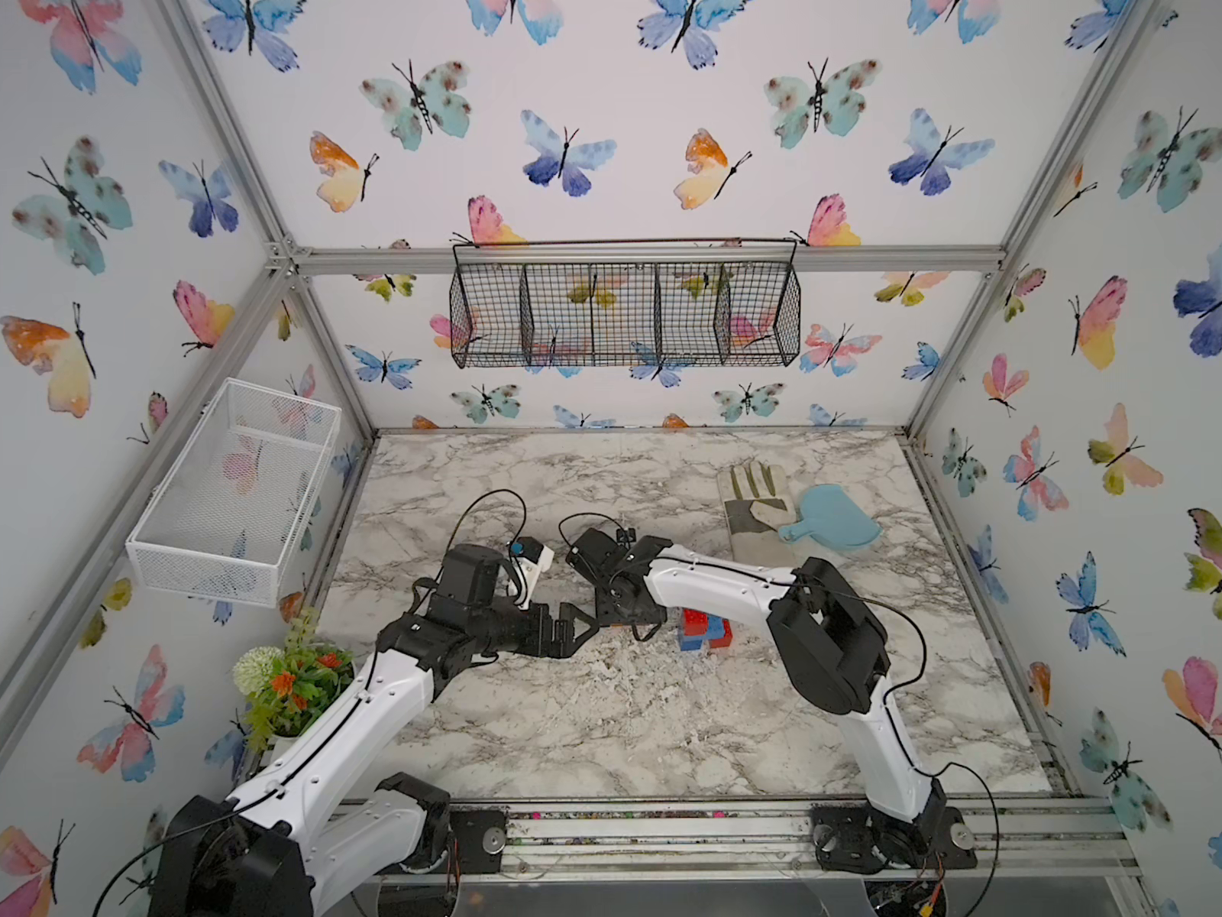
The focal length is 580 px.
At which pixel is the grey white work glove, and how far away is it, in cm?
(767, 488), 112.3 cm
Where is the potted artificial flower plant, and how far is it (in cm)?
(286, 688), 69.1 cm
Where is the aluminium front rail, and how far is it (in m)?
(697, 837), 0.764 m
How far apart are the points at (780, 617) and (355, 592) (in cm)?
75.7
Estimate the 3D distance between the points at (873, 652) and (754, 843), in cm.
37.1
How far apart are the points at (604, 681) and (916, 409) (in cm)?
86.7
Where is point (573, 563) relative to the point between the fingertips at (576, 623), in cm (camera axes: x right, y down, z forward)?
-0.3, -8.4, -1.2
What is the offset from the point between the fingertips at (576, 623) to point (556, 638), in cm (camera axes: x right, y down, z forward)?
-1.8, -0.4, -9.4
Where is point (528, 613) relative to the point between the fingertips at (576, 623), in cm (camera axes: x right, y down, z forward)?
-5.5, -3.2, -8.3
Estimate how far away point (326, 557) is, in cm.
109.2
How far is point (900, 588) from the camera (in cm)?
99.8
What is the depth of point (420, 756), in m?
0.823
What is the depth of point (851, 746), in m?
0.618
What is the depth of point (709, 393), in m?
1.211
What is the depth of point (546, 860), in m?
0.741
